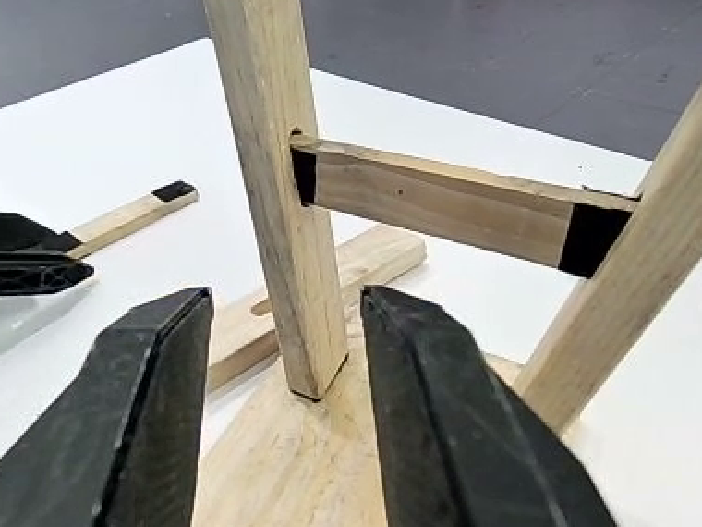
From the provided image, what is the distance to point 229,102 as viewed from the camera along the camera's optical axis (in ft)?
0.666

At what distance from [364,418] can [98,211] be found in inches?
11.83

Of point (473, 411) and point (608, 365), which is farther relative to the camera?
point (608, 365)

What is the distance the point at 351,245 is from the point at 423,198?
0.553 ft

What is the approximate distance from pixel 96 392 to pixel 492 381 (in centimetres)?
4.7

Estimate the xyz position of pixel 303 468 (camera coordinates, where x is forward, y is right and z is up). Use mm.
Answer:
(237, -20, -87)

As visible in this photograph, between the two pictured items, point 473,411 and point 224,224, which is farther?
point 224,224

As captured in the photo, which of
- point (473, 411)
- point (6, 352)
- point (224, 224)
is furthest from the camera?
point (224, 224)

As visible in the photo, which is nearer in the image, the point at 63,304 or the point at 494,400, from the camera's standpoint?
the point at 494,400

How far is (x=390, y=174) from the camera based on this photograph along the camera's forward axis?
0.663ft

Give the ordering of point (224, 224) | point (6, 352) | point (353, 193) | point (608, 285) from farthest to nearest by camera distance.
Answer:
point (224, 224), point (6, 352), point (353, 193), point (608, 285)

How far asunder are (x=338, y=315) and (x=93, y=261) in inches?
8.64

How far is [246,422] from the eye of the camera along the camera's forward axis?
25.5 cm

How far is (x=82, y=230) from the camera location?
40.0 centimetres

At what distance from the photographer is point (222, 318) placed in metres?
0.313

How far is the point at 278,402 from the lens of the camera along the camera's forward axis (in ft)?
0.865

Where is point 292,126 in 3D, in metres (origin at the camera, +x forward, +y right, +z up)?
(0.214, -0.023, 0.052)

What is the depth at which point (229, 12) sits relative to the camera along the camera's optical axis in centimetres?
18.5

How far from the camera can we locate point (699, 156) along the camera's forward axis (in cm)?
14.1

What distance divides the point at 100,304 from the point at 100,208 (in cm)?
12.0

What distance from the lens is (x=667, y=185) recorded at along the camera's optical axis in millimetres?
148

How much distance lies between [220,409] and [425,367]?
0.787 ft

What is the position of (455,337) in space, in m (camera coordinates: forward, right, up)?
(0.078, 0.014, -0.010)
